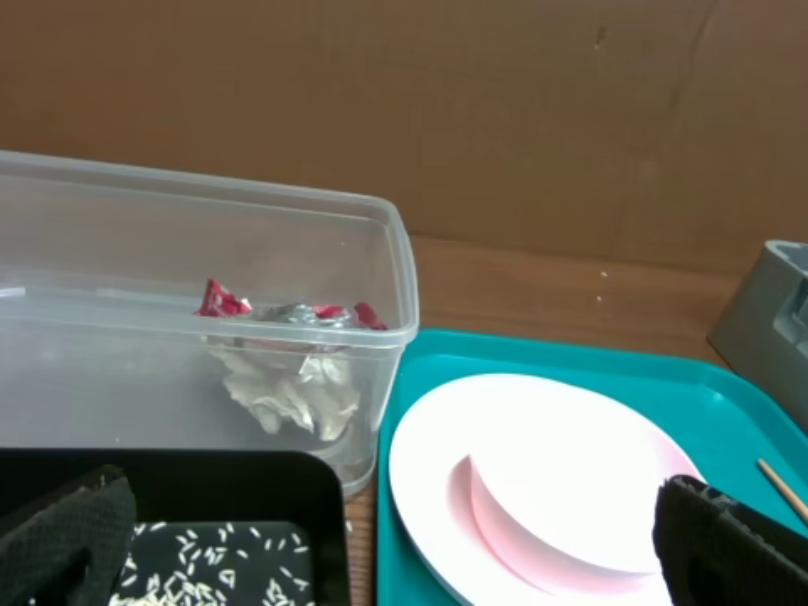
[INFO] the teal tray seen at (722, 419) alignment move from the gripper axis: 9.7 inches right; 7.3 inches down.
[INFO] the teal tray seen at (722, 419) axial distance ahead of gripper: 10.2 inches.
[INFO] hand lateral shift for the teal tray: 9.7 inches right.
